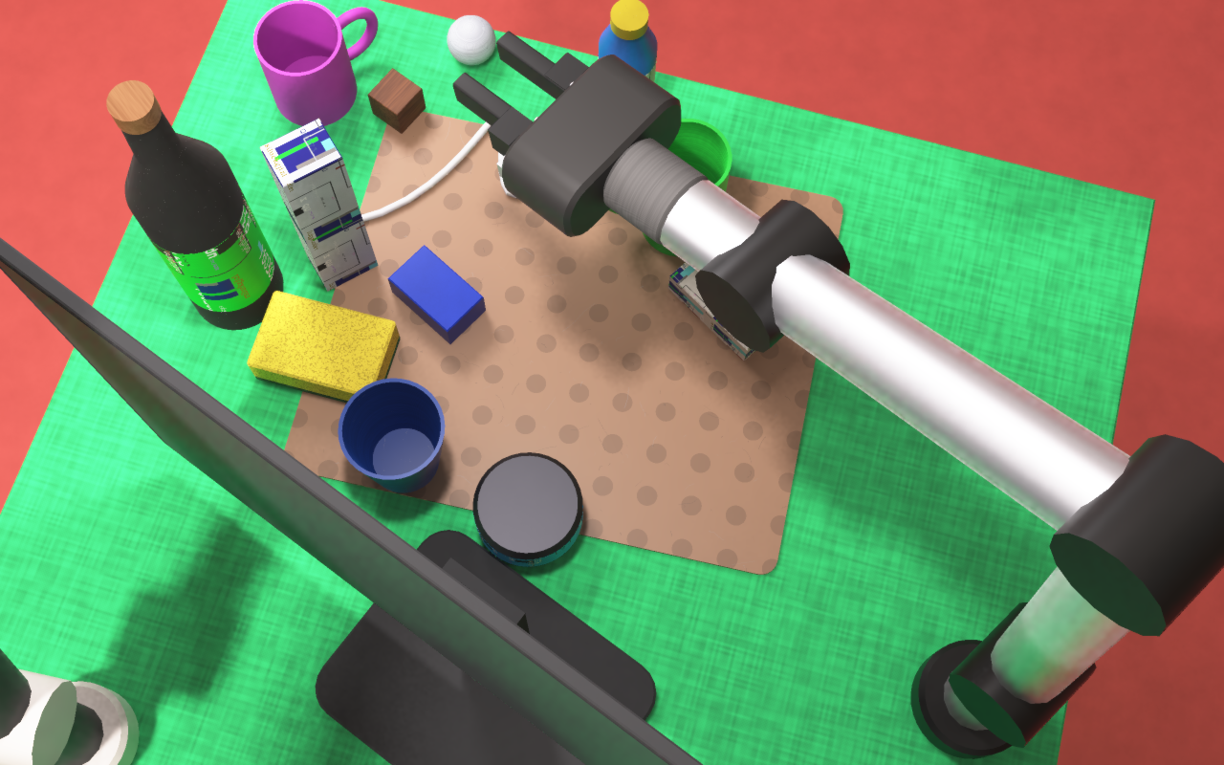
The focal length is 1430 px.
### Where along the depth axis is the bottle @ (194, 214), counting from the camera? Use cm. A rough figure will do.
~100 centimeters

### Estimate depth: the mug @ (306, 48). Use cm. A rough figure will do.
~126 centimeters

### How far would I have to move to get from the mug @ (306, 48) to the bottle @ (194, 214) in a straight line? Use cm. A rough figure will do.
~31 centimeters

